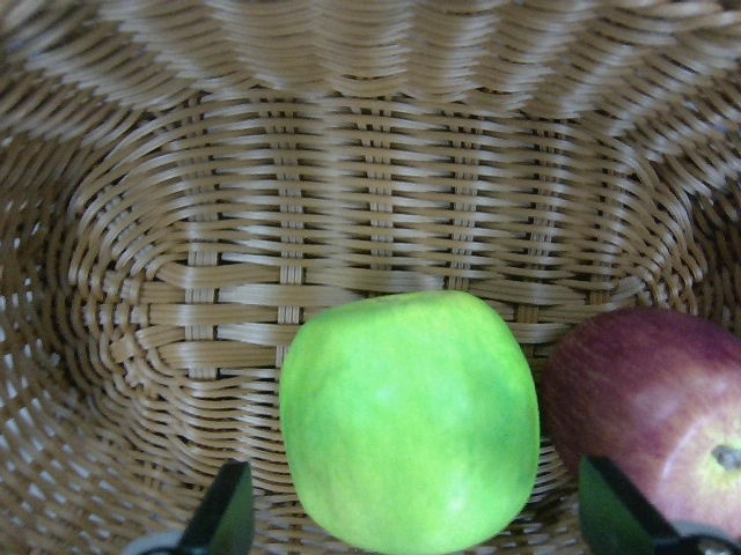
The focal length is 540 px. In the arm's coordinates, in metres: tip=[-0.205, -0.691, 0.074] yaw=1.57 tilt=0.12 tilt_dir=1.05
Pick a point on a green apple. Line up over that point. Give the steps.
Green apple: at (410, 424)
Where the gripper would land: (412, 471)
Gap right in the picture ≈ -0.002 m
Gap up in the picture ≈ 0.020 m
Picture right, in the arm's axes = (cos(yaw), sin(yaw)) = (cos(1.57), sin(1.57)) = (0.001, 1.000)
Picture up, in the arm's axes = (-sin(yaw), cos(yaw)) = (-1.000, 0.001)
Move = gap right · picture right + gap up · picture up = -0.002 · (0.001, 1.000) + 0.020 · (-1.000, 0.001) = (-0.020, -0.002) m
New position = tip + move = (-0.205, -0.691) + (-0.020, -0.002) = (-0.225, -0.693) m
Distance to move = √((-0.020)² + (-0.002)²) = 0.02010 m
Lined up before the move (within 0.02 m)? 0.02010 ≥ 0.02, so no
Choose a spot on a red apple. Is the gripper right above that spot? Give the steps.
Red apple: at (642, 384)
Where the gripper would land: (412, 471)
Gap right in the picture ≈ 0.075 m
Gap up in the picture ≈ 0.020 m
Picture right, in the arm's axes = (cos(yaw), sin(yaw)) = (cos(1.57), sin(1.57)) = (0.001, 1.000)
Picture up, in the arm's axes = (-sin(yaw), cos(yaw)) = (-1.000, 0.001)
Move = gap right · picture right + gap up · picture up = 0.075 · (0.001, 1.000) + 0.020 · (-1.000, 0.001) = (-0.020, 0.075) m
New position = tip + move = (-0.205, -0.691) + (-0.020, 0.075) = (-0.225, -0.616) m
Distance to move = √((-0.020)² + 0.075²) = 0.078 m
Lined up (within 0.02 m)? 0.078 ≥ 0.02, so no
